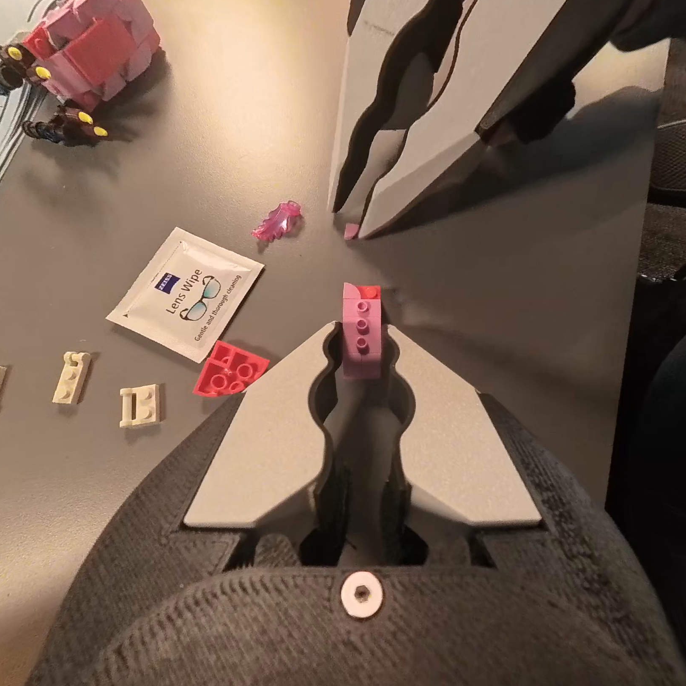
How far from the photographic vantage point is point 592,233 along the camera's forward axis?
16.5cm

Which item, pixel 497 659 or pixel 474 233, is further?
pixel 474 233

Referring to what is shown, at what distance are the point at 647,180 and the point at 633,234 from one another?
36 millimetres

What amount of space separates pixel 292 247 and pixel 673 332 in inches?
10.54

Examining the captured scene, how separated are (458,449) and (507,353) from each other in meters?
0.089

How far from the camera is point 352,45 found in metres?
0.142

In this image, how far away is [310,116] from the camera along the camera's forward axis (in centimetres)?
20.1

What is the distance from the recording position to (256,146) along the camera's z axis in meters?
0.195

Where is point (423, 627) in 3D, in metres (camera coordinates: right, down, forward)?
(0.011, 0.039, 0.044)

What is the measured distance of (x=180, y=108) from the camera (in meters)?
0.207

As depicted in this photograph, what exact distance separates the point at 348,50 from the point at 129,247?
132mm

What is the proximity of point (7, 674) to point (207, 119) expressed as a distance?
25.7 centimetres

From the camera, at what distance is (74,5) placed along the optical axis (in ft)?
0.597

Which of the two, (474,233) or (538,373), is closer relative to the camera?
(538,373)

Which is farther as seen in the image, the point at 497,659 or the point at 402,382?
the point at 402,382

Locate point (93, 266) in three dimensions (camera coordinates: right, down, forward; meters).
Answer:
(-0.119, -0.035, 0.176)

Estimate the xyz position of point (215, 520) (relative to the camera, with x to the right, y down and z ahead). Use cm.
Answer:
(-2.4, 3.4, 6.4)

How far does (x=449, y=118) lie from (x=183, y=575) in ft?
0.514

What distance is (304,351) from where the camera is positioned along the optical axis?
4.51 inches

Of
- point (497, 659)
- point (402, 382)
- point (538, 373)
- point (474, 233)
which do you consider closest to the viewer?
point (497, 659)

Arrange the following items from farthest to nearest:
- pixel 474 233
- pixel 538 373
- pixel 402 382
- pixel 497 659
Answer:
pixel 474 233 → pixel 538 373 → pixel 402 382 → pixel 497 659

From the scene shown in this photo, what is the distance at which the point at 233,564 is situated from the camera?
0.188 ft

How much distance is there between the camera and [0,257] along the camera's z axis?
0.181m
